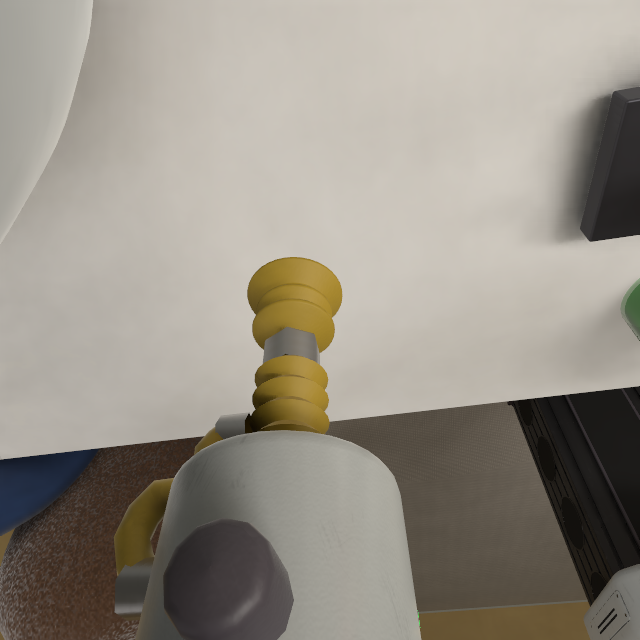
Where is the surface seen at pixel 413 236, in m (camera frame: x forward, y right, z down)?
(0.442, 0.087, -0.078)

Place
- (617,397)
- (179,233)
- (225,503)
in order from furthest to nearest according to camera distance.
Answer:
(617,397) > (179,233) > (225,503)

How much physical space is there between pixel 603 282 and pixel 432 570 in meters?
3.153

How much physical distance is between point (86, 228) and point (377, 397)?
0.384m

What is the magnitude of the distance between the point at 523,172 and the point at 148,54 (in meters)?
0.307

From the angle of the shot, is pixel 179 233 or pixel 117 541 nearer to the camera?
pixel 117 541

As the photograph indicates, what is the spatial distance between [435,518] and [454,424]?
893 mm

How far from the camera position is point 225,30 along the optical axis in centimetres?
32.4

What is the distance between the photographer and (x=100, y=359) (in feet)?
1.805

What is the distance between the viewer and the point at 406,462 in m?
2.158

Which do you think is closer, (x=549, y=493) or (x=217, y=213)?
(x=217, y=213)

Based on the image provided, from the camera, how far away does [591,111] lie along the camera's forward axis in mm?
366

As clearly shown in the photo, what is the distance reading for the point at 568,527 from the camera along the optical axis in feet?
3.597

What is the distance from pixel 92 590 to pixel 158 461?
0.181 meters

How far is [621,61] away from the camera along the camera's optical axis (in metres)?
0.342

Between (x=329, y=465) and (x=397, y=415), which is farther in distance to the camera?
(x=397, y=415)

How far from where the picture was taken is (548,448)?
1.158m

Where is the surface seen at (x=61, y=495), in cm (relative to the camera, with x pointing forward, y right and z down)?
(72.1, -39.4, 26.8)

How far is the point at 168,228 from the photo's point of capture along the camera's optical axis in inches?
16.96

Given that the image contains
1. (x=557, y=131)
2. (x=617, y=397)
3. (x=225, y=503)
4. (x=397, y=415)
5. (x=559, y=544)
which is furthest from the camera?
(x=559, y=544)

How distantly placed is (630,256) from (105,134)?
48.8cm

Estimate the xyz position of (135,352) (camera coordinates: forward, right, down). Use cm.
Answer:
(54.3, -21.2, 3.7)

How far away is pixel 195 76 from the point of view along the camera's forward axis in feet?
1.127
